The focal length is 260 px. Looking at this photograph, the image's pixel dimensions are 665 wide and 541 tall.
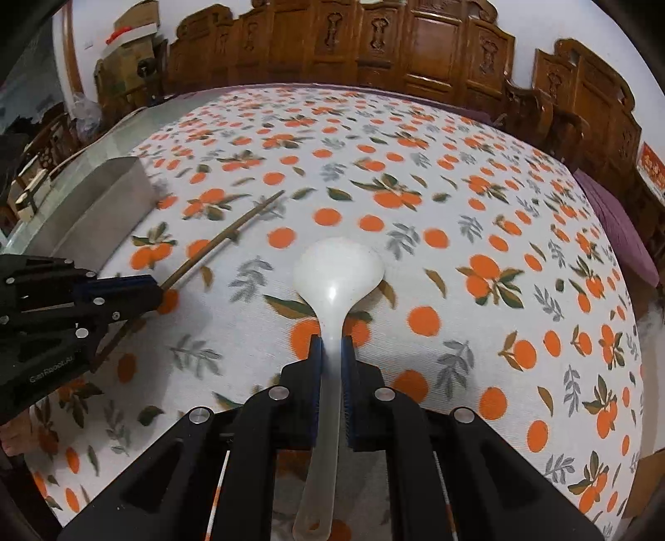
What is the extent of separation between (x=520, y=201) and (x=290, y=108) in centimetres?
38.9

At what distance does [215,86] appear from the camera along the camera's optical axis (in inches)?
43.79

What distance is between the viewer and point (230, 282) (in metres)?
0.162

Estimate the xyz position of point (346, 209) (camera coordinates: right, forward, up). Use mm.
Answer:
(13, 204, 59)

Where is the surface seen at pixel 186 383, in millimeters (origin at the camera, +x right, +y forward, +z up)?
(-83, 122, -59)

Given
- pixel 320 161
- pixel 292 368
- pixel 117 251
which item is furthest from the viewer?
pixel 320 161

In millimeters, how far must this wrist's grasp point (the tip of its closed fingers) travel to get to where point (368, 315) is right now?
33

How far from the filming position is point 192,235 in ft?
0.622

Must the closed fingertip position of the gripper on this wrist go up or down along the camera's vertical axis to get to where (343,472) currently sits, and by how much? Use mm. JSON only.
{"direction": "down", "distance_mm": 56}

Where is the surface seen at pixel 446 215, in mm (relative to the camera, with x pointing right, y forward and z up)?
(101, 203, 57)

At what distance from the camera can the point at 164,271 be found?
0.168 meters

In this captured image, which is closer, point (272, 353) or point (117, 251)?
point (272, 353)

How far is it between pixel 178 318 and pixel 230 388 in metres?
0.062

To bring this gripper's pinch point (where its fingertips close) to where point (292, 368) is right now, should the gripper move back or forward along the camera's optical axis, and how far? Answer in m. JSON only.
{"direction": "back", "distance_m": 0.035}

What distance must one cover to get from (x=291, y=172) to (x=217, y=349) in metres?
0.182

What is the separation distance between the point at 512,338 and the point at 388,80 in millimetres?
1159

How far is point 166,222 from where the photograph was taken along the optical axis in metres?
0.201

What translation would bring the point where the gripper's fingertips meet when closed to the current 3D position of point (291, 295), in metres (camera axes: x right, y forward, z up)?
(-0.026, 0.028, 0.028)

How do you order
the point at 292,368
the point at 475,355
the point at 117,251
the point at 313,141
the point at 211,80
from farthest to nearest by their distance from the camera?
the point at 211,80 > the point at 313,141 > the point at 117,251 > the point at 475,355 > the point at 292,368

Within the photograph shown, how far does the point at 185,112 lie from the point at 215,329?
23.24 inches

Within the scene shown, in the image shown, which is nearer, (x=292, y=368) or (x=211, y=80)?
(x=292, y=368)

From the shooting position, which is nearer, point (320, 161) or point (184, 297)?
point (184, 297)

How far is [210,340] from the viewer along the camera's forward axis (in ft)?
0.455

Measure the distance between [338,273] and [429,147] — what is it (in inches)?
10.28

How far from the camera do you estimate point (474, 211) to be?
0.210 m

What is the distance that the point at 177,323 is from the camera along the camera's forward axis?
144mm

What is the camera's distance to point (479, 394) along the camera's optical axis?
0.388 feet
